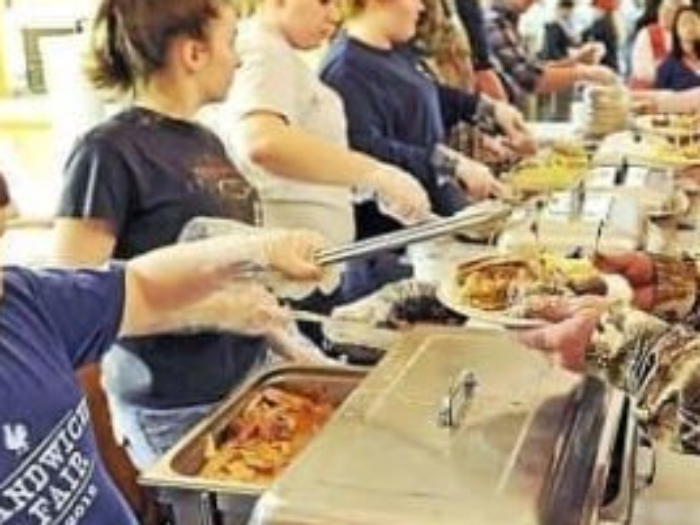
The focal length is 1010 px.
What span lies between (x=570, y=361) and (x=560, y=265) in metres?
0.42

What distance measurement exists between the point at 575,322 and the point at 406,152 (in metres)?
1.49

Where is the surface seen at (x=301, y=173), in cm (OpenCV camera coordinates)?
(-9, -17, 197)

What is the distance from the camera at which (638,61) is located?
231 inches

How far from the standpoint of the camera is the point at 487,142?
292 centimetres

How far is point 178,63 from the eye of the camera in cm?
160

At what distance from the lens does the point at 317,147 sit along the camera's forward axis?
1.95m

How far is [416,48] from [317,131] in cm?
87

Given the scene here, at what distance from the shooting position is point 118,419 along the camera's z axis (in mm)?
1638

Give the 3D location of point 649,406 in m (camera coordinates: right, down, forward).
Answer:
(0.26, 0.12, 0.85)

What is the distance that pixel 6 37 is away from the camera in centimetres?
332

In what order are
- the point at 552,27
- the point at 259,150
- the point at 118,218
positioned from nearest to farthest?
the point at 118,218 < the point at 259,150 < the point at 552,27

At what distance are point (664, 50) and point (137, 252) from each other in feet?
15.1

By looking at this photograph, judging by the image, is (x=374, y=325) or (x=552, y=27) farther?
(x=552, y=27)

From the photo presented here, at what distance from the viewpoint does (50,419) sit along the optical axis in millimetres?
1026

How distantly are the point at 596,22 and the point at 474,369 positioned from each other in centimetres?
812

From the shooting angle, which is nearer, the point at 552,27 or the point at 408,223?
the point at 408,223

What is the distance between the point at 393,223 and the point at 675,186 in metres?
0.78

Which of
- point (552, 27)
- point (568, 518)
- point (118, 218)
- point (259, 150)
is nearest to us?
point (568, 518)

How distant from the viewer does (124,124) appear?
1544 millimetres

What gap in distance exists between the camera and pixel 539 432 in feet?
2.99

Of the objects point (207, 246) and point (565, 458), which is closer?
point (565, 458)

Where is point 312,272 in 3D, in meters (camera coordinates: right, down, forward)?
(-0.04, 0.01, 1.27)
